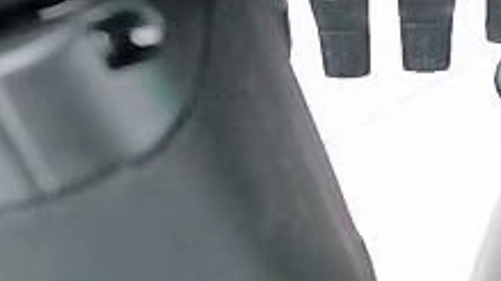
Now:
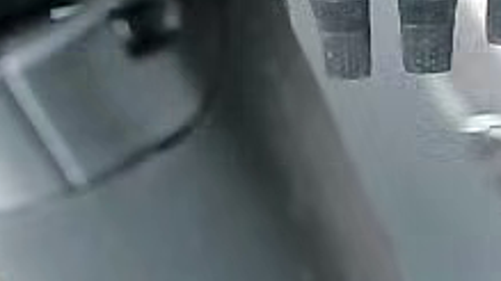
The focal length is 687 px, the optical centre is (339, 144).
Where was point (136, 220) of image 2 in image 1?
moved
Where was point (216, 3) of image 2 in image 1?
on the gripper
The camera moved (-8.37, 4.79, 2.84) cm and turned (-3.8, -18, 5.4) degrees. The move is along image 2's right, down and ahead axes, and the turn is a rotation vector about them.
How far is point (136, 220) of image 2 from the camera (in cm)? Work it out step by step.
In image 1: it moved, so can't triangulate
Estimated depth: about 6.3 cm
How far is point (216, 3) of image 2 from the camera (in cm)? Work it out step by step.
In image 1: it moves with the camera, so can't triangulate
Estimated depth: about 6.0 cm
